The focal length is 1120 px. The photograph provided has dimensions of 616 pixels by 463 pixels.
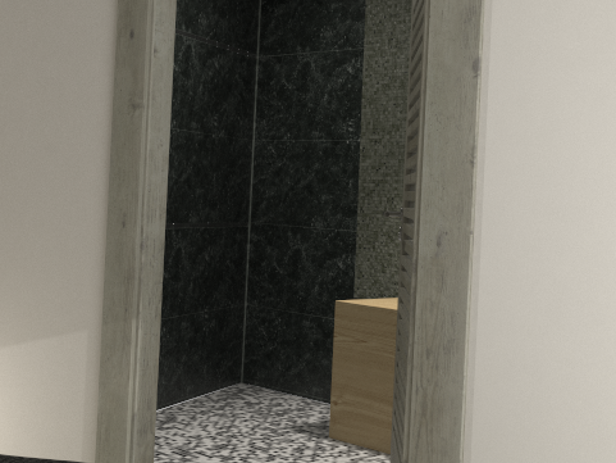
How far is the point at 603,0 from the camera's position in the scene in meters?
3.32

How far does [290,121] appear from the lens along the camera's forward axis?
7.27 meters

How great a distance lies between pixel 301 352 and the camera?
23.5 ft

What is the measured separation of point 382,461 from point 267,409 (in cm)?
133

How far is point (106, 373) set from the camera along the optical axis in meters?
4.26

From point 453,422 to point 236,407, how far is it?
3.39 metres

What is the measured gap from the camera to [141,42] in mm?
4175

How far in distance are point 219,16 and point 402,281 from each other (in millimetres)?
3123

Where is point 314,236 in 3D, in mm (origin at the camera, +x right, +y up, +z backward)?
(45, -30, -7078)

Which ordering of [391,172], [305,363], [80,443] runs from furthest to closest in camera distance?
[305,363]
[391,172]
[80,443]

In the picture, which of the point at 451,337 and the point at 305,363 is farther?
the point at 305,363

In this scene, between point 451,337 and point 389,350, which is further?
point 389,350

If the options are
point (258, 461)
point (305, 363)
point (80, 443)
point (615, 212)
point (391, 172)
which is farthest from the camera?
point (305, 363)

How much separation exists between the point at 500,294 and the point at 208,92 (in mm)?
3803

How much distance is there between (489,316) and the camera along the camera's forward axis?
136 inches

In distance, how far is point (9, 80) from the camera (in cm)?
455

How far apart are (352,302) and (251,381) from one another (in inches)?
71.5

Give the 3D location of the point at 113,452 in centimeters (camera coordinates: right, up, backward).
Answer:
(-72, -81, -425)

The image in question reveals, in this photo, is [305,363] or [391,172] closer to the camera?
[391,172]

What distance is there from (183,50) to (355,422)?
238 cm

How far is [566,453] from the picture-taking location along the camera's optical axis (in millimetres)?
3384

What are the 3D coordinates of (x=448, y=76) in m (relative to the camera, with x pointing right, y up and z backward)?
(0.45, 0.49, -3.51)

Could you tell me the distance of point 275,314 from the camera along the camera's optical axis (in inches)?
289
